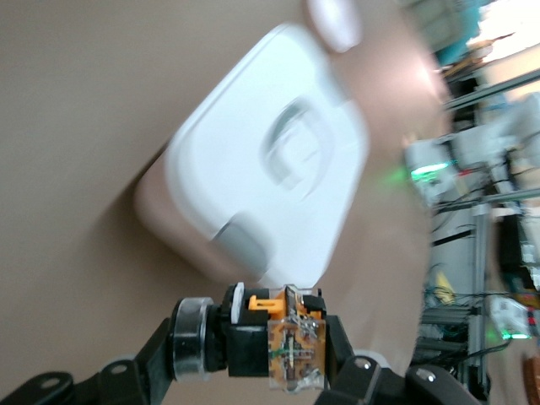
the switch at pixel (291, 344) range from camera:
128 millimetres.
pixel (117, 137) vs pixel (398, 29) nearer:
Pixel (117, 137).
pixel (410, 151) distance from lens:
1091 millimetres.
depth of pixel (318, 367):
129 millimetres.
